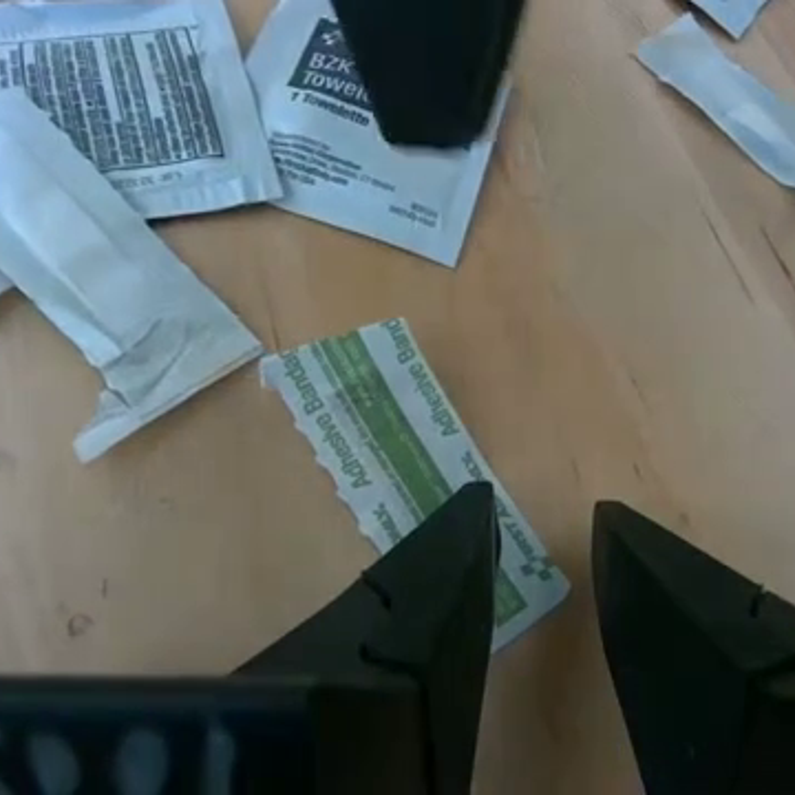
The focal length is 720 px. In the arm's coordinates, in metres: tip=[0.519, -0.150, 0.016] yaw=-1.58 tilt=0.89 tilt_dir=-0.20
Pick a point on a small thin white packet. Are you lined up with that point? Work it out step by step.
Small thin white packet: pixel (3, 168)
Spot straight below the gripper: (534, 528)
Error right in the image ~ -0.081 m
Error up in the image ~ 0.039 m
Image right, in the arm's axes = (cos(yaw), sin(yaw)) = (cos(-1.58), sin(-1.58)) = (-0.009, -1.000)
Image up, in the arm's axes = (-sin(yaw), cos(yaw)) = (1.000, -0.009)
Move = error right * image right + error up * image up = -0.081 * (-0.009, -1.000) + 0.039 * (1.000, -0.009) = (0.040, 0.081) m
Target = tip + move = (0.519, -0.150) + (0.040, 0.081) = (0.559, -0.069) m
Distance to move = sqrt(0.040**2 + 0.081**2) = 0.090 m
Lined up (within 0.02 m)? 0.090 >= 0.02, so no
